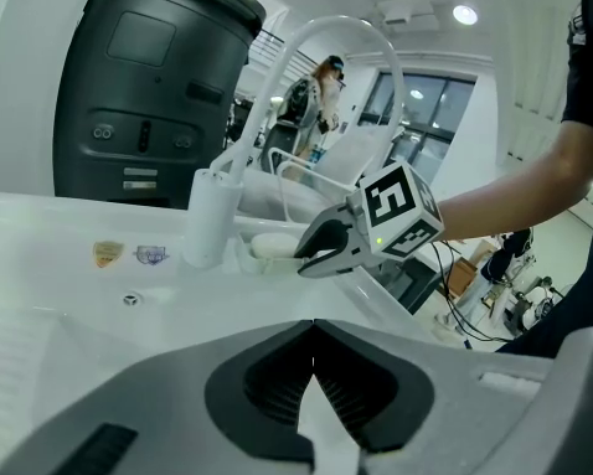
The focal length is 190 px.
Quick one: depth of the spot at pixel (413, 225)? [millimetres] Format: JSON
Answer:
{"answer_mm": 150}
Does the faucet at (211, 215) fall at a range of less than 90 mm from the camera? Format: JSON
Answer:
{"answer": false}
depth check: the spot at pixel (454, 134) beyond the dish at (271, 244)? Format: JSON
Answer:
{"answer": true}
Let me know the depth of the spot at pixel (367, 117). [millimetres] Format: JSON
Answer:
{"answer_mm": 5203}
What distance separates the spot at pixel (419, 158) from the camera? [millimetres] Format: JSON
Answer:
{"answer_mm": 4036}
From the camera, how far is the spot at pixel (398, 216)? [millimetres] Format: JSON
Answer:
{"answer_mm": 159}
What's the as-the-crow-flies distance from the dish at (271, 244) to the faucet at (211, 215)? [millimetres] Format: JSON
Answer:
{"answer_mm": 110}
